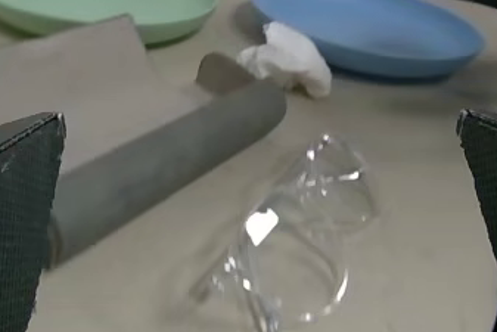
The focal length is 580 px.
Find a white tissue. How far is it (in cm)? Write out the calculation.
Position in the image: (289, 58)
Edge pixels: (260, 45), (331, 81)
Apparent size = √((331 - 260)² + (81 - 45)²) = 80 px
Actual size ≈ 4.6 cm
Distance = focal length × actual size / apparent size = 580 × 4.6 / 80 = 33.4 cm
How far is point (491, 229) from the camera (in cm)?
9.1
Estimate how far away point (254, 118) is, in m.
0.253
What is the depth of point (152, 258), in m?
0.190
